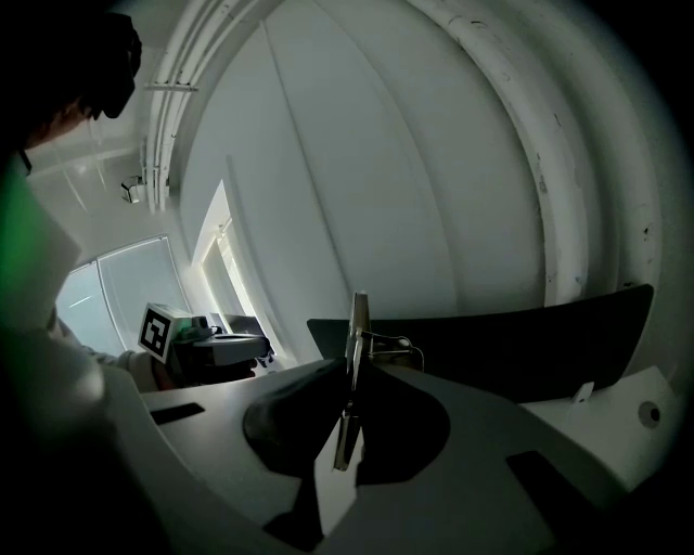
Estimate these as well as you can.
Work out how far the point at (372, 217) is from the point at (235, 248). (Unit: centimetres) Close to 120.7 cm.
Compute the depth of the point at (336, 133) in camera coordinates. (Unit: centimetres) The point at (336, 133) sits about 36.1 cm away.
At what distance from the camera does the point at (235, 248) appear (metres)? 1.137 m from the camera.
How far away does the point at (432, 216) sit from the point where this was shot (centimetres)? It's 32.6 cm away.
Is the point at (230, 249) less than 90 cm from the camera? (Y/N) N
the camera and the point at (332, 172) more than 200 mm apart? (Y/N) Y
